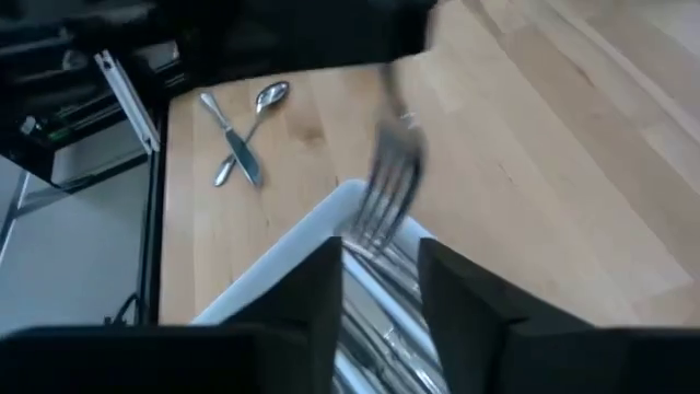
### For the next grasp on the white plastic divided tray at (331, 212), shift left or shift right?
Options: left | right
left

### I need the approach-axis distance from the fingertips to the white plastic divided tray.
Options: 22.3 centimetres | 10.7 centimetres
22.3 centimetres

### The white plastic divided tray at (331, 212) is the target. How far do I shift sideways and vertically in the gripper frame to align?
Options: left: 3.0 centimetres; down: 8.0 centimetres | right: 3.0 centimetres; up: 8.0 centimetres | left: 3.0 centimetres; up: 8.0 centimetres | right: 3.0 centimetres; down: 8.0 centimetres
left: 3.0 centimetres; down: 8.0 centimetres

